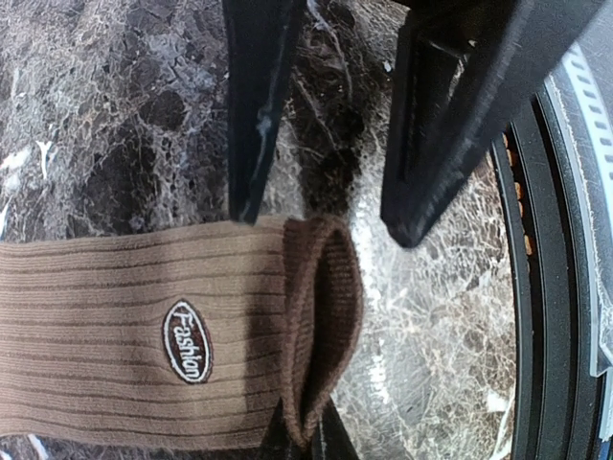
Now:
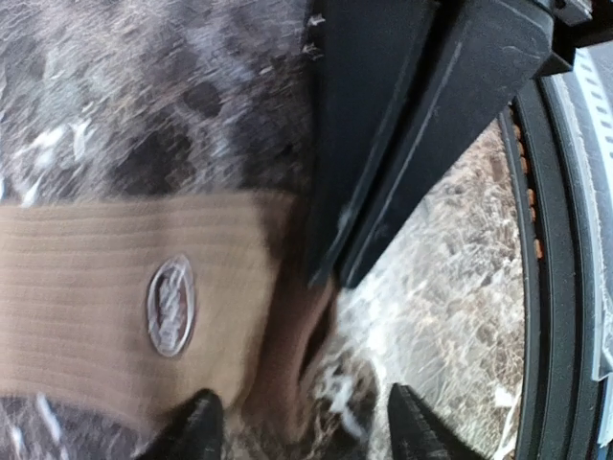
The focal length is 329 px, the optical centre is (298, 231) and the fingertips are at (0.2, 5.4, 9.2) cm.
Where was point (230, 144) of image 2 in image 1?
[194, 154]
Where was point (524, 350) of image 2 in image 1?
[516, 353]
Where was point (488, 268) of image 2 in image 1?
[474, 271]
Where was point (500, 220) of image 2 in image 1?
[484, 219]
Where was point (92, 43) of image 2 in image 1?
[57, 57]
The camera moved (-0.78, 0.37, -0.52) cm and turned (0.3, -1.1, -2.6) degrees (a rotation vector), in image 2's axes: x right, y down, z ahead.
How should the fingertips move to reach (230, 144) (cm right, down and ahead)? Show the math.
Match in image 1: (194, 154)
Lens distortion: too large to triangulate
Depth ~ 11.0 cm
Right of the camera ~ -2.4 cm
Down from the camera ~ -3.0 cm
From the fingertips = (right, down, depth) - fingertips = (-2.4, -3.0, 11.0) - (0.2, 5.4, 9.2) = (-2.6, -8.4, 1.8) cm
Between the fingers? no
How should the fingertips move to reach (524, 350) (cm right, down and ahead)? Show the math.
Match in image 1: (516, 353)
Lens distortion: large, but it mostly cancels out here
Corrected for the turn = (516, 353) rotated by (-0.3, 1.1, 2.6) degrees = (520, 367)
Disparity in y = 367 - 350 = 17 px
Pixels from centre = 367 - 231 = 136 px
Depth = (focal length * move down - pixels from centre * move ahead) / disparity = (329 * 0.37 - 136 * (-0.52)) / 17 = (121.73 - (-70.72)) / 17 = 192.45 / 17 = 11.3 cm
Right of the camera ~ 9.8 cm
Down from the camera ~ 5.2 cm
From the fingertips = (right, down, depth) - fingertips = (9.8, 5.2, 11.3) - (0.2, 5.4, 9.2) = (9.6, -0.2, 2.1) cm
Between the fingers? no
